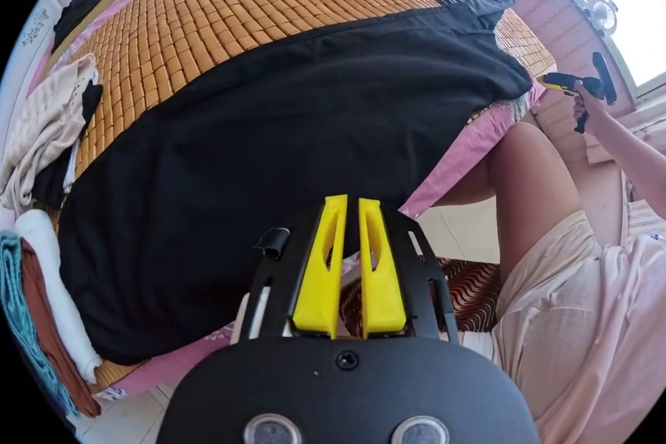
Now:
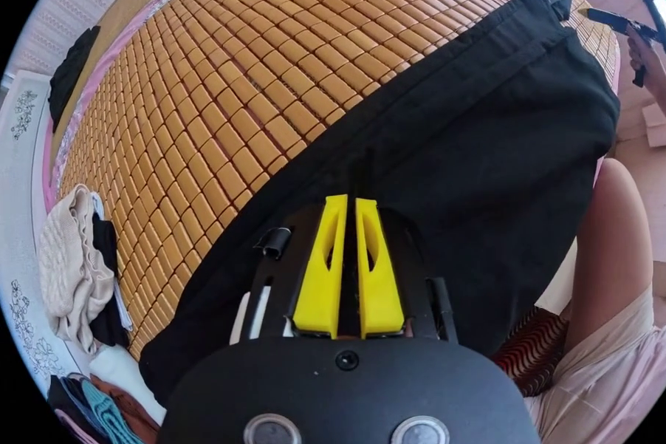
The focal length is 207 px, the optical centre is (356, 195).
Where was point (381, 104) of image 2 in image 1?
[324, 33]
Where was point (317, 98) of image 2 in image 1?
[287, 27]
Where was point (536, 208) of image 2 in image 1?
[424, 94]
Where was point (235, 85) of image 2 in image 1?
[239, 15]
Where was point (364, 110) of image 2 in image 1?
[313, 33]
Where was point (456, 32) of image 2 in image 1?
[386, 15]
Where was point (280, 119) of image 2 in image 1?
[262, 32]
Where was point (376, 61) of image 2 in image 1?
[328, 18]
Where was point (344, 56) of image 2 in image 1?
[310, 13]
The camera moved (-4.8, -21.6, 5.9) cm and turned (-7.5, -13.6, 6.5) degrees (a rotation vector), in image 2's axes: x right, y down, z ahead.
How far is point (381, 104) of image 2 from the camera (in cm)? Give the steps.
Same point in image 1: (324, 33)
Lens distortion: too large to triangulate
Depth ≈ 20.1 cm
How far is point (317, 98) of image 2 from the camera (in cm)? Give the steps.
Same point in image 1: (287, 27)
Lens distortion: too large to triangulate
Depth ≈ 20.8 cm
